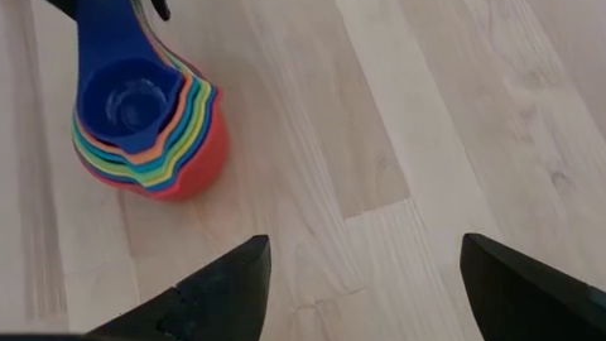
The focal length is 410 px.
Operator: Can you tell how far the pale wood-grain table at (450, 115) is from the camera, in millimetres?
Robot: 287 mm.
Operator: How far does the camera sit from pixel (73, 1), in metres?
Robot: 0.261 m, roughly.
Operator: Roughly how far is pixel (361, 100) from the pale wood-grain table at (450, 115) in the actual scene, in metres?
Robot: About 0.063 m, straight-line.
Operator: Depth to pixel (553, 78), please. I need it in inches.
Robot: The camera is 11.4 in from pixel (553, 78).
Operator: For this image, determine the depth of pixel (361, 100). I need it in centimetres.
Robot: That's 29.6 cm.
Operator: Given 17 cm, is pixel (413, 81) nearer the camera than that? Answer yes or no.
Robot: no
